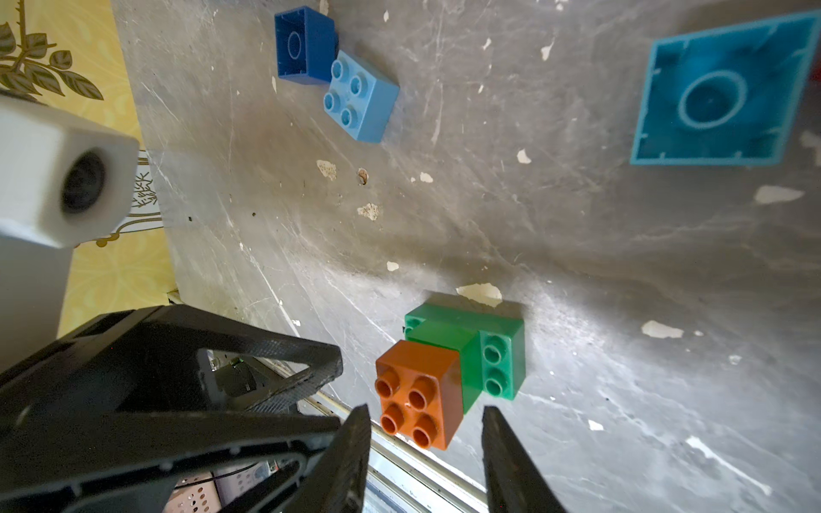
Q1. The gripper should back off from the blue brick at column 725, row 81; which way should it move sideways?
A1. Left.

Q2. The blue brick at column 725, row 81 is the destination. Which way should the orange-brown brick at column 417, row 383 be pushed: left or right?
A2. Right.

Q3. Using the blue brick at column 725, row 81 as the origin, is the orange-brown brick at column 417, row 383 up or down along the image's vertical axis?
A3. Down.

